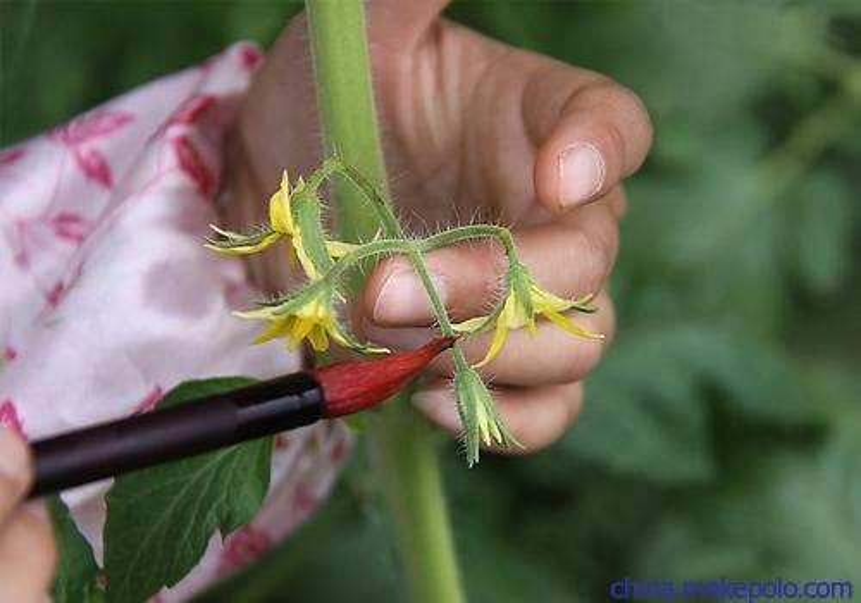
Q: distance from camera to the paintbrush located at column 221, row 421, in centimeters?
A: 36.0
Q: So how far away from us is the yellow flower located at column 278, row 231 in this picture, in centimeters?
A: 40.1
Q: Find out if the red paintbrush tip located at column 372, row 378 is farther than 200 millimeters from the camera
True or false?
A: true
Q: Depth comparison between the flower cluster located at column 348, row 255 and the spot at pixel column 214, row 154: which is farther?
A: spot at pixel column 214, row 154
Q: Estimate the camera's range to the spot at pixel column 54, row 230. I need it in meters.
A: 0.559
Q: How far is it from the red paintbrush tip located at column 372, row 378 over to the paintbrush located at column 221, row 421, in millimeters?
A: 26
